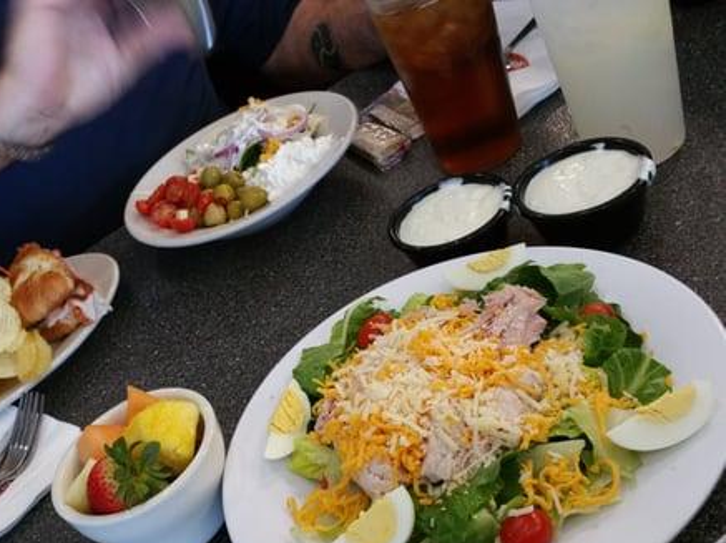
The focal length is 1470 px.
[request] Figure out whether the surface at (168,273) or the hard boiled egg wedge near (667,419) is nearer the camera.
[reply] The hard boiled egg wedge near (667,419).
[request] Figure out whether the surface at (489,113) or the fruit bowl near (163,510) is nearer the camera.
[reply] The fruit bowl near (163,510).
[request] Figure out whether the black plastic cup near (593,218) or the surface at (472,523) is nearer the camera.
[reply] The surface at (472,523).
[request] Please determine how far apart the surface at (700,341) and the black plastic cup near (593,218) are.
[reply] 14.3 cm.
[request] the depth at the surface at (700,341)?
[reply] 77.2 cm.
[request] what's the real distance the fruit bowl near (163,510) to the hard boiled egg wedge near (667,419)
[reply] 27.1 cm.
